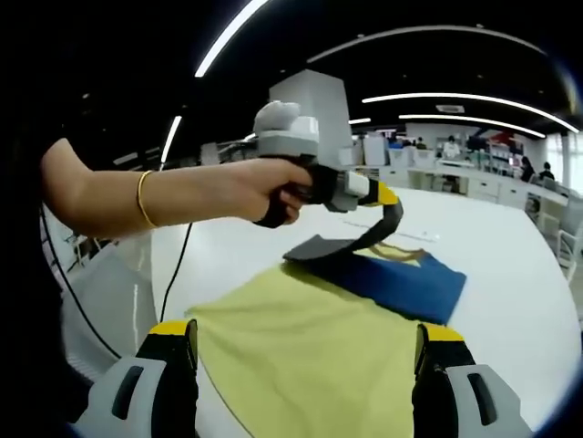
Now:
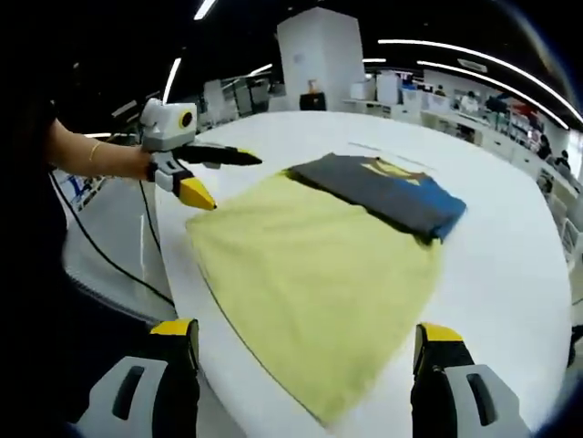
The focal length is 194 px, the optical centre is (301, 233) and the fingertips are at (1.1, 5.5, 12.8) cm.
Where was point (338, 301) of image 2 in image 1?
[346, 404]
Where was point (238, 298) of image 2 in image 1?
[248, 404]
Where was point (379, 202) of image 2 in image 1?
[381, 290]
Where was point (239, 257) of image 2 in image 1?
[243, 361]
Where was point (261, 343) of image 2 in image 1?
out of view
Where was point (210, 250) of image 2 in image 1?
[214, 348]
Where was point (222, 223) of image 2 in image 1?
[222, 320]
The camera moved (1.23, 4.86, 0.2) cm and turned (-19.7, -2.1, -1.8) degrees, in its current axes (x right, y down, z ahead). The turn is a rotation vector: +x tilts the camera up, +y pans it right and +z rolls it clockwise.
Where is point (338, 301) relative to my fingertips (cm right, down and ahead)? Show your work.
In image 1: (346, 404)
Lens distortion: too large to triangulate
Depth ≈ 17.4 cm
Right of the camera ≈ 3.5 cm
Down from the camera ≈ 6.5 cm
Offset = (right, down, depth) - fingertips = (3.5, 6.5, 17.4) - (1.1, 5.5, 12.8) = (2.4, 1.0, 4.6) cm
Between the fingers? no
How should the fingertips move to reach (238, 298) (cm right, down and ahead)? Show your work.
In image 1: (248, 404)
Lens distortion: too large to triangulate
Depth ≈ 19.5 cm
Right of the camera ≈ -6.9 cm
Down from the camera ≈ 7.1 cm
Offset = (right, down, depth) - fingertips = (-6.9, 7.1, 19.5) - (1.1, 5.5, 12.8) = (-8.0, 1.6, 6.7) cm
Between the fingers? no
